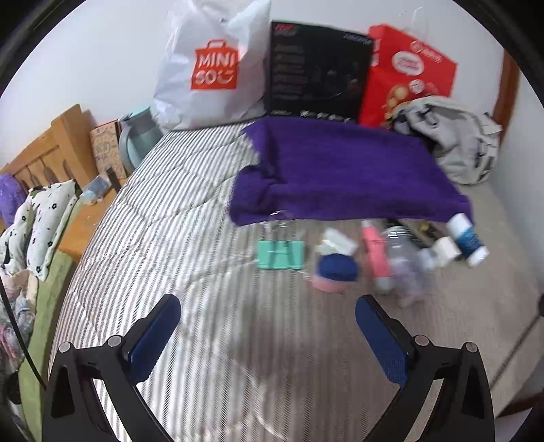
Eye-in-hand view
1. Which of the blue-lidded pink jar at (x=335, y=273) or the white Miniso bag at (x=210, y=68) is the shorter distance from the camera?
The blue-lidded pink jar, I think.
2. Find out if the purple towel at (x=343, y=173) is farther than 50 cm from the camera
No.
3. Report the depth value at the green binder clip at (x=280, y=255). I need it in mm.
Depth: 193 mm.
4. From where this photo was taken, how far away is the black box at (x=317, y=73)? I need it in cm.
32.1 cm or so.
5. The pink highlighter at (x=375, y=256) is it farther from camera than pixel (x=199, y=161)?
No.
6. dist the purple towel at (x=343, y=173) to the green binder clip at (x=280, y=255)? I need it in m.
The distance is about 0.175 m.
